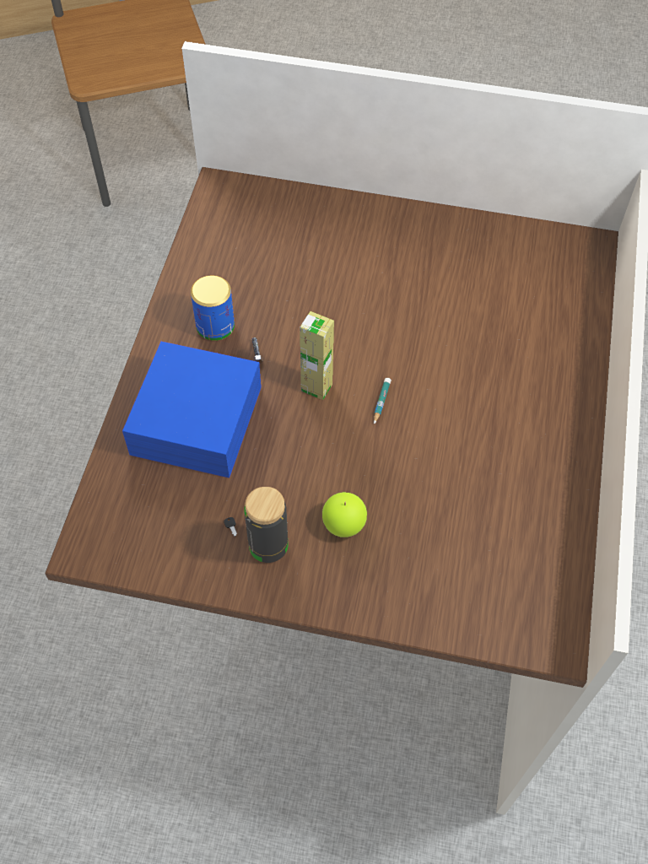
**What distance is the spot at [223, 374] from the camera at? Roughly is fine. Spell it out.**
one hundred seventy-eight centimetres

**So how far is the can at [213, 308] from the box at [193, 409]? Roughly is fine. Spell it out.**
twenty-one centimetres

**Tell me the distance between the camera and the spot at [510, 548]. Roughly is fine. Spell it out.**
one hundred sixty-nine centimetres

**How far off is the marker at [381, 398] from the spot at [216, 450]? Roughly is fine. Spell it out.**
thirty-three centimetres

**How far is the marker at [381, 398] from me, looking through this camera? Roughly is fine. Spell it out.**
one hundred eighty-four centimetres

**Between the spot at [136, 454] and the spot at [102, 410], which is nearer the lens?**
the spot at [136, 454]

